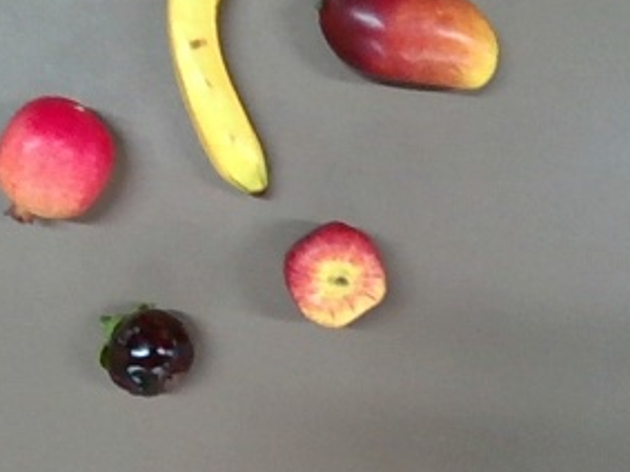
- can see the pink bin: N
